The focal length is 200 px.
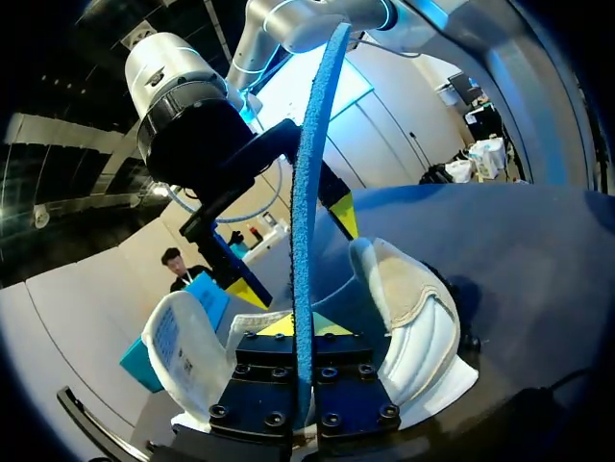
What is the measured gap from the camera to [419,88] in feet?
5.63

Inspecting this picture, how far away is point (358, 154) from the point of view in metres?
2.00

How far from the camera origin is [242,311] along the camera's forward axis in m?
0.49

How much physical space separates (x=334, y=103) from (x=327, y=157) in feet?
2.38

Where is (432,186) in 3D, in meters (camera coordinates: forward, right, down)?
(0.358, 0.267, -0.104)

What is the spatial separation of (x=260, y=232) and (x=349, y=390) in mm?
2103

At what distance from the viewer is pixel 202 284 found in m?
0.60

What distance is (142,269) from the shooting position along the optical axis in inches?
75.01

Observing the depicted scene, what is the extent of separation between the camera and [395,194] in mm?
469

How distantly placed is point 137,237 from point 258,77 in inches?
105.87

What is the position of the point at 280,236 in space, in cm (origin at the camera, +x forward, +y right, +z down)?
(189.2, -23.9, 0.6)

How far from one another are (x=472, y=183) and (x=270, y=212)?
211.0cm

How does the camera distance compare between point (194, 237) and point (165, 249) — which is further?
point (165, 249)

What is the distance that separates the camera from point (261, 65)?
1.246ft

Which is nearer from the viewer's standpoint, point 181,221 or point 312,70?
point 312,70

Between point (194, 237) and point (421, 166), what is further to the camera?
point (421, 166)

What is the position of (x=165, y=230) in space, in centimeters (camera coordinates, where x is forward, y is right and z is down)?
(240.2, -199.2, -7.3)

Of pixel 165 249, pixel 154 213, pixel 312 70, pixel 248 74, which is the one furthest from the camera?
pixel 154 213

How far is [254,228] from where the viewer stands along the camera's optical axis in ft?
6.74

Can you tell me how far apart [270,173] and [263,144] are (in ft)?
6.84

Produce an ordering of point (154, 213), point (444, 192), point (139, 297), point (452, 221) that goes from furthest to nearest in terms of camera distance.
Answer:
1. point (154, 213)
2. point (139, 297)
3. point (444, 192)
4. point (452, 221)

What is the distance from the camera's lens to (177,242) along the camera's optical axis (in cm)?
246.6

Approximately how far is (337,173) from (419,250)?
1.99m
